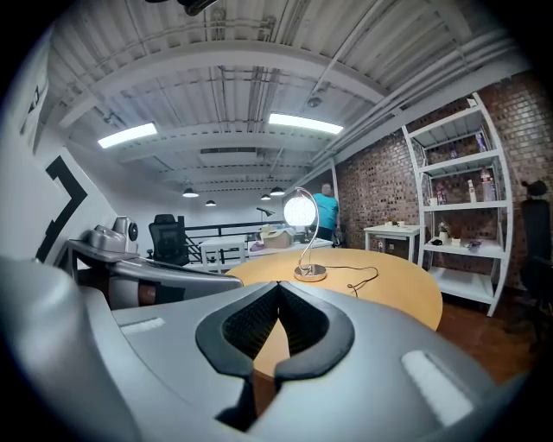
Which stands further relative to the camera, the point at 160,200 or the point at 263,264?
the point at 160,200

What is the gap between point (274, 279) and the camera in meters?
0.579

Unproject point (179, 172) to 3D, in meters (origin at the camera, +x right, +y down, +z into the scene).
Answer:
(-3.604, -1.696, 3.968)

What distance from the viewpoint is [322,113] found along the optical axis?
6.765ft

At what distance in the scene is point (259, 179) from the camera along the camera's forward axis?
4953 mm

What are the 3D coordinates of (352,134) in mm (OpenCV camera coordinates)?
(1466, -1650, 2085)

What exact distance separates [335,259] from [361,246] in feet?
7.838

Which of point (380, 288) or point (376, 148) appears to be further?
point (376, 148)

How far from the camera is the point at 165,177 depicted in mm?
3883

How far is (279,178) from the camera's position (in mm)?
5030

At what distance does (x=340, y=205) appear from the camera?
3210 mm

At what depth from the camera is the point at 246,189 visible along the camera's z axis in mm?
5011

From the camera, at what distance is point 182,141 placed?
2304 millimetres

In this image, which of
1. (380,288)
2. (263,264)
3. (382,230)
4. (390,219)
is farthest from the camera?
(390,219)

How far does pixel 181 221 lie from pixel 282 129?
3781 millimetres

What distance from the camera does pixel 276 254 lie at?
102.6cm

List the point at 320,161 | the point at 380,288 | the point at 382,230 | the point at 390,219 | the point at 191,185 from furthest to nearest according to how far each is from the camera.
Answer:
the point at 191,185
the point at 320,161
the point at 390,219
the point at 382,230
the point at 380,288

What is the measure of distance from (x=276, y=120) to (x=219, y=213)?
165.51 inches

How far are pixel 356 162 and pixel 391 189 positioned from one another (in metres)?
1.060

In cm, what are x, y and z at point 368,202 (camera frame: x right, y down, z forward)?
(186.2, -33.1, 236.4)

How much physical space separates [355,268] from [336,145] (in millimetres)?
2931

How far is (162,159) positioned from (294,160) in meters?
4.040

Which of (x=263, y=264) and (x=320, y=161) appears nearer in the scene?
(x=263, y=264)
